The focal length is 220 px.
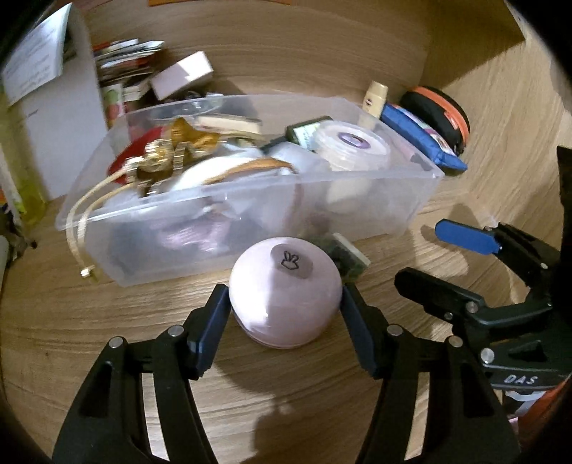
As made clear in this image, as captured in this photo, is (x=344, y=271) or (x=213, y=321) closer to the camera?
(x=213, y=321)

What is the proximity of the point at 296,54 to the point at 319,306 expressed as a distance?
0.355 m

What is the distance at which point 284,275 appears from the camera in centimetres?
10.1

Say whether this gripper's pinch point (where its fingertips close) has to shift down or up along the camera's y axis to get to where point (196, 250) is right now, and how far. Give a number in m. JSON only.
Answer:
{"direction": "up", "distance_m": 0.024}

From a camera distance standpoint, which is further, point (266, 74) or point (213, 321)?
point (266, 74)

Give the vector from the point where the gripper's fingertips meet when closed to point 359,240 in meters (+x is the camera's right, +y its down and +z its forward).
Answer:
(0.064, -0.027, 0.054)

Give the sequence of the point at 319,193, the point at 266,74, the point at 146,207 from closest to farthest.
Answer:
the point at 146,207, the point at 319,193, the point at 266,74

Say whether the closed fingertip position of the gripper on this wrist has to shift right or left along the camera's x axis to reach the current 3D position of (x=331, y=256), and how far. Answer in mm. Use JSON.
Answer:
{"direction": "right", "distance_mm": 31}

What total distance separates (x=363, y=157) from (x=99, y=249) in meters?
0.181

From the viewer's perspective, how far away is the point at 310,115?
0.779ft

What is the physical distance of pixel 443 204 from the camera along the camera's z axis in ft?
0.834

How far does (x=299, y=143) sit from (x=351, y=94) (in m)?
0.241

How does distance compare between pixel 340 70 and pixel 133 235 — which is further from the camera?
pixel 340 70

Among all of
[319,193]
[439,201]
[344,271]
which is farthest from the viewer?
[439,201]

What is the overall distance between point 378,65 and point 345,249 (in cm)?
39.0

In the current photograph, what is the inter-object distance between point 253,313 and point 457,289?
0.103m

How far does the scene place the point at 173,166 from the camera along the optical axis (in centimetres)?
8.7

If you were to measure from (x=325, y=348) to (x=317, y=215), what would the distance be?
84 mm

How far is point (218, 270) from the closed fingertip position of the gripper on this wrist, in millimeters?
51

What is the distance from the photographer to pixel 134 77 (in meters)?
0.154

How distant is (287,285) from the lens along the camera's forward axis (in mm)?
99

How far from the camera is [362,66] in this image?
303 mm

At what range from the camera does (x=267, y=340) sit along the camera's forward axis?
9.9cm

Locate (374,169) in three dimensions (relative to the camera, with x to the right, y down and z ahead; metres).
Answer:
(0.066, -0.046, 0.151)

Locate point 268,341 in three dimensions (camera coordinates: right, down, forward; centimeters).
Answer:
(-0.9, 5.5, 10.0)

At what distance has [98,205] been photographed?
74 mm

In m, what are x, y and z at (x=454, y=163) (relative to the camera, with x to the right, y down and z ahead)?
(0.278, -0.112, 0.272)
